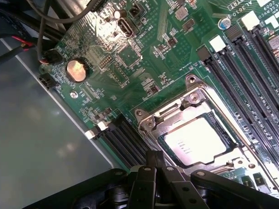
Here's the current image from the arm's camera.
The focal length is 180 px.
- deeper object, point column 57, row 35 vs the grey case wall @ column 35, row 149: Point column 57, row 35.
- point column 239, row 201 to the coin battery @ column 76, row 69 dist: 6 in.
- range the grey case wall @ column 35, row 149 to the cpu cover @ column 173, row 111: 5 in.
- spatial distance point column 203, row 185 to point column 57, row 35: 7 in.
